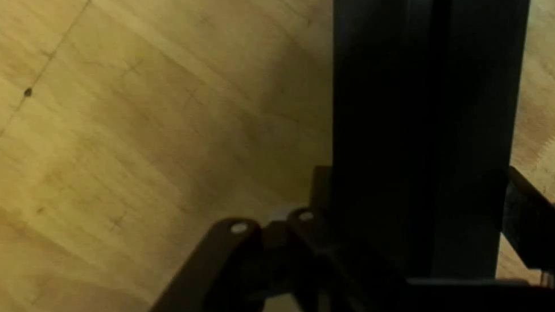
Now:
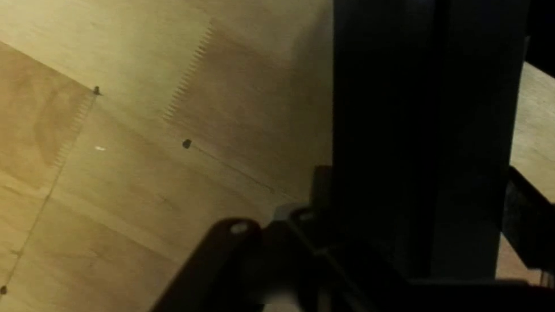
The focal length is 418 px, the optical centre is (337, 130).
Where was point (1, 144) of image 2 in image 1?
out of view
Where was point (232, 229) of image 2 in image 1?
on the gripper
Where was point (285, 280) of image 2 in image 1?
on the gripper
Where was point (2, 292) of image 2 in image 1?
[27, 94]
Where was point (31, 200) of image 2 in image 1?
[71, 4]
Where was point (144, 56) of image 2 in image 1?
out of view
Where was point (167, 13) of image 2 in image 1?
out of view
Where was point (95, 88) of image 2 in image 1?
out of view
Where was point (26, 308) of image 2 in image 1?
[50, 114]
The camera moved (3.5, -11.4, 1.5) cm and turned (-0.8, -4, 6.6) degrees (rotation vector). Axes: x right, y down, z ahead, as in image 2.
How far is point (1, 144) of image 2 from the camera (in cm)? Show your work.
In image 1: out of view, so can't triangulate
Depth by eye ≈ 26.9 cm
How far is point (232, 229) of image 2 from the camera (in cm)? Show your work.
In image 1: it moves with the camera, so can't triangulate
Depth by eye ≈ 11.0 cm
